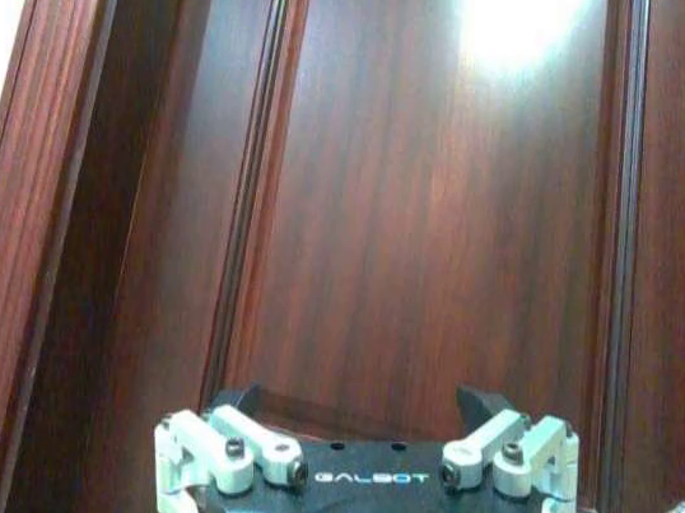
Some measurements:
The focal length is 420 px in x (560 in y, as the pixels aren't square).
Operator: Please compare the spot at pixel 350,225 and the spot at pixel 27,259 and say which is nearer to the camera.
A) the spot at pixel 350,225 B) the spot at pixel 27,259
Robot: B) the spot at pixel 27,259
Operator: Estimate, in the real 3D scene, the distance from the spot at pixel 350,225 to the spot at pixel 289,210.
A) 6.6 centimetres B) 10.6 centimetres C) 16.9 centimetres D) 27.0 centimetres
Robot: A) 6.6 centimetres
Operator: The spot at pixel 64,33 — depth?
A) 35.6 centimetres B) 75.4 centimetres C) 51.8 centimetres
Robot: A) 35.6 centimetres
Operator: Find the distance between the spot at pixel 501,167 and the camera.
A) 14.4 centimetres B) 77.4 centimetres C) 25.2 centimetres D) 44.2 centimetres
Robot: D) 44.2 centimetres
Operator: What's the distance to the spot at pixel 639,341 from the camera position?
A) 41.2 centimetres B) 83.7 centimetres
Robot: A) 41.2 centimetres
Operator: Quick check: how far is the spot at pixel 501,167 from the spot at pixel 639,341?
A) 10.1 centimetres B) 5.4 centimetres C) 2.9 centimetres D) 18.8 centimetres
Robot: D) 18.8 centimetres
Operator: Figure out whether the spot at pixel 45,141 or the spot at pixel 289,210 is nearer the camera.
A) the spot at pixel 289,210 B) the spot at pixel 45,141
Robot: B) the spot at pixel 45,141
